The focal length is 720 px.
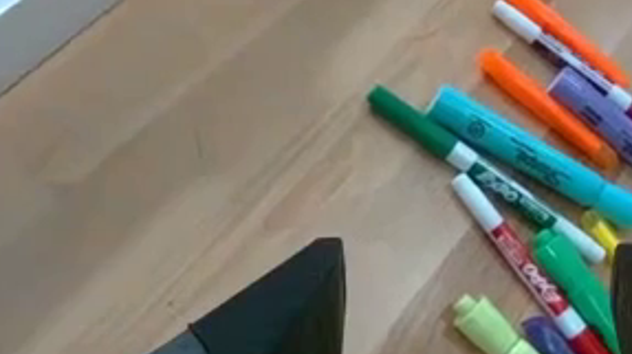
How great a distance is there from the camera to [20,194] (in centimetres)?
30.2

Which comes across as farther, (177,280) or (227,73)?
(227,73)

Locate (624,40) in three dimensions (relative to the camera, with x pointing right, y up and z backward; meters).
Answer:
(0.177, 0.078, -0.386)

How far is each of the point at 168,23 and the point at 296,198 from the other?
0.101 meters

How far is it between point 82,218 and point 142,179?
28 mm

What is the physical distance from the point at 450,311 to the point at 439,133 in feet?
0.273

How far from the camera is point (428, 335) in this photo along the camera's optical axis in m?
0.309

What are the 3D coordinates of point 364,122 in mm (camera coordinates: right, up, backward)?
(24, 26, -339)

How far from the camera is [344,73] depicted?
0.346 meters

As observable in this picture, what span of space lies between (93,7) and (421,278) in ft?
0.604

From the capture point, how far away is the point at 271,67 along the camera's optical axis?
1.117 ft

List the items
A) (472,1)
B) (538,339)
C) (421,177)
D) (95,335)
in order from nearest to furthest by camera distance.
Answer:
(95,335), (538,339), (421,177), (472,1)

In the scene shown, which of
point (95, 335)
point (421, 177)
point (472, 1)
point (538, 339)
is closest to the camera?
point (95, 335)

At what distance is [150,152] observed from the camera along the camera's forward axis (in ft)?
1.037

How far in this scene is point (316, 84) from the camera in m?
0.342

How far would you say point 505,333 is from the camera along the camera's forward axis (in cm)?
30.0

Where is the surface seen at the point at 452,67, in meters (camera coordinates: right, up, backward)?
(0.070, 0.056, -0.359)

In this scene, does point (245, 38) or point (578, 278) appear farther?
point (245, 38)

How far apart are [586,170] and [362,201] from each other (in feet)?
0.369

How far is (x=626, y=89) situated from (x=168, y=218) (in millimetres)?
249

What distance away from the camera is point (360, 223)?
12.66 inches

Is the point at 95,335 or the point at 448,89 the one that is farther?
the point at 448,89

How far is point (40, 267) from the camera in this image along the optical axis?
293 millimetres
